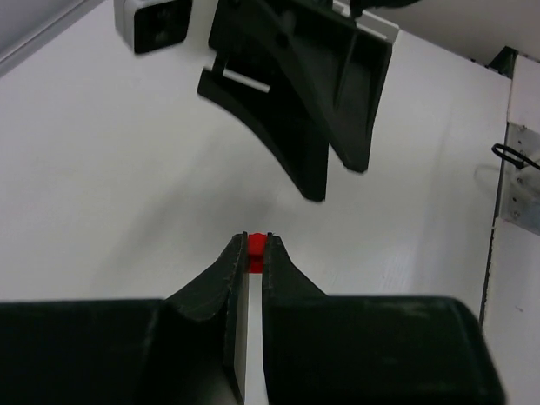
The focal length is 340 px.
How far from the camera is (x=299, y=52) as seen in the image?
0.184 meters

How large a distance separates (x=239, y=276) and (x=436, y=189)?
1.528 ft

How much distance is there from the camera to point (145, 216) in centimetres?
40.2

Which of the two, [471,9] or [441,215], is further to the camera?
[471,9]

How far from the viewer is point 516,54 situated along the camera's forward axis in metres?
0.662

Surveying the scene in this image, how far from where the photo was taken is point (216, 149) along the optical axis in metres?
0.462

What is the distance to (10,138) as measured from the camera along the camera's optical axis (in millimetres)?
421

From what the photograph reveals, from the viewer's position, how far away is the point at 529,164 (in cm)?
49.2

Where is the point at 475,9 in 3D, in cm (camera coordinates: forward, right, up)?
(63.4, 38.9, 36.7)

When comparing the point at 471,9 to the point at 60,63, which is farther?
the point at 471,9

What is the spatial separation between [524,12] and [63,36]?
2.580ft

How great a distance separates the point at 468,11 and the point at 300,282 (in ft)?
2.523

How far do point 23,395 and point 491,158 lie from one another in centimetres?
63.6

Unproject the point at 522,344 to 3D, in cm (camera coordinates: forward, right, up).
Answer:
(39.7, 29.9, -16.8)

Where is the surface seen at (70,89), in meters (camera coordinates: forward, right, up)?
(0.470, -0.276, 0.157)

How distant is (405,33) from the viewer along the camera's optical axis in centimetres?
65.6

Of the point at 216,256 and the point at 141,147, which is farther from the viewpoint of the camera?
the point at 141,147

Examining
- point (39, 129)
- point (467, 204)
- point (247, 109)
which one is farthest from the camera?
point (467, 204)

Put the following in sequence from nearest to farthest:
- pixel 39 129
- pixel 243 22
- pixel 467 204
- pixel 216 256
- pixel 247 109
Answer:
pixel 243 22 → pixel 247 109 → pixel 216 256 → pixel 39 129 → pixel 467 204

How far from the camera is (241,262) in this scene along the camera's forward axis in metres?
0.111

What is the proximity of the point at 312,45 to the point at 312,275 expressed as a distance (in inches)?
10.79

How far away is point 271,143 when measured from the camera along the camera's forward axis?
0.757 feet

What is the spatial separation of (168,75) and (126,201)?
216 mm
